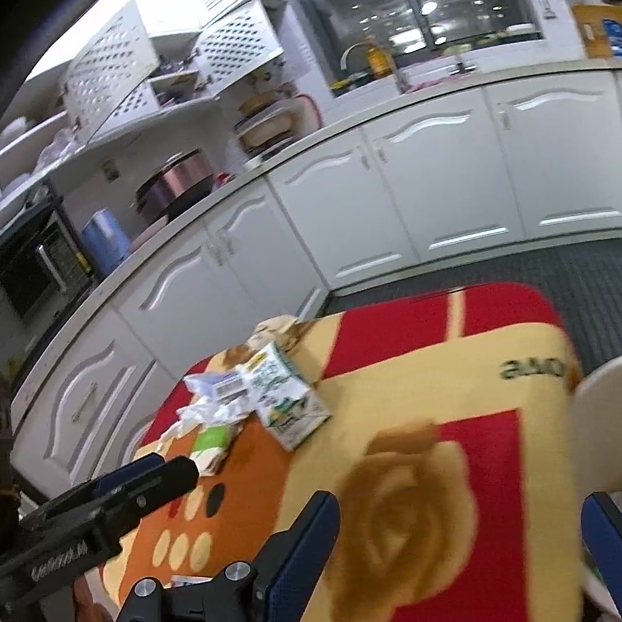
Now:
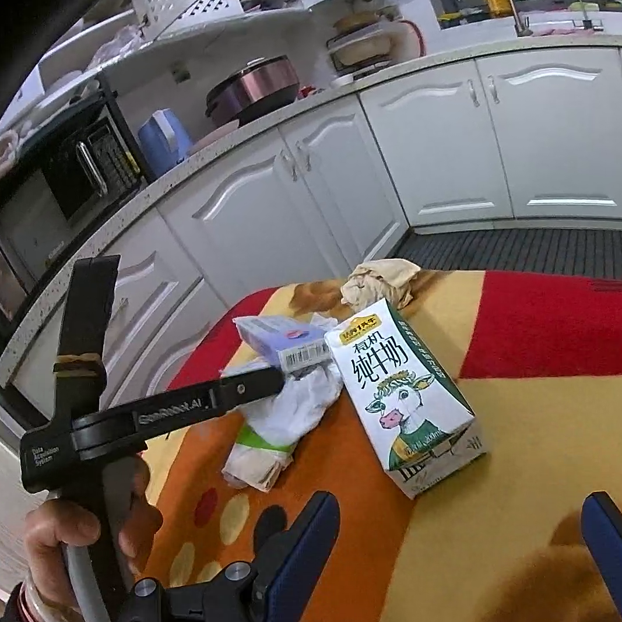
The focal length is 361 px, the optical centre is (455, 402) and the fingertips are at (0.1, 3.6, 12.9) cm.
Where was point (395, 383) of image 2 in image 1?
[273, 384]
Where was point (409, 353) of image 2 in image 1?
[281, 367]
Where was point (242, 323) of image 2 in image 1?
[190, 378]
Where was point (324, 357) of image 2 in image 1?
[242, 387]
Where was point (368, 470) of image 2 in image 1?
[269, 444]
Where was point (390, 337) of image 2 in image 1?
[272, 361]
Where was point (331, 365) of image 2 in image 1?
[248, 392]
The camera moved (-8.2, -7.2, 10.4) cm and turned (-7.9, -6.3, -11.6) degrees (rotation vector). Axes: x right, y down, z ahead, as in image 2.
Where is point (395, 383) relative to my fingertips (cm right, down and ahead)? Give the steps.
Match in image 1: (273, 384)
Lens distortion: too large to triangulate
Estimated depth ≈ 17.7 cm
Right of the camera = (x − centre x) × depth ÷ focal length = (395 − 455) × 17.7 ÷ 361 = -2.9 cm
Down from the camera = (y − centre y) × depth ÷ focal length = (383 − 402) × 17.7 ÷ 361 = -0.9 cm
Offset = (right, down, depth) − fingertips = (-2.9, -0.9, 17.7) − (0.1, 3.6, 12.9) = (-3.0, -4.5, 4.8) cm
Would the fingertips close on that exact spot? no
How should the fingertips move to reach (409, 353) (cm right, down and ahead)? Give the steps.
Match in image 1: (281, 367)
Lens distortion: too large to triangulate
Estimated depth ≈ 18.8 cm
Right of the camera = (x − centre x) × depth ÷ focal length = (409 − 455) × 18.8 ÷ 361 = -2.4 cm
Down from the camera = (y − centre y) × depth ÷ focal length = (353 − 402) × 18.8 ÷ 361 = -2.6 cm
Offset = (right, down, depth) − fingertips = (-2.4, -2.6, 18.8) − (0.1, 3.6, 12.9) = (-2.5, -6.2, 5.9) cm
Would the fingertips close on that exact spot? no
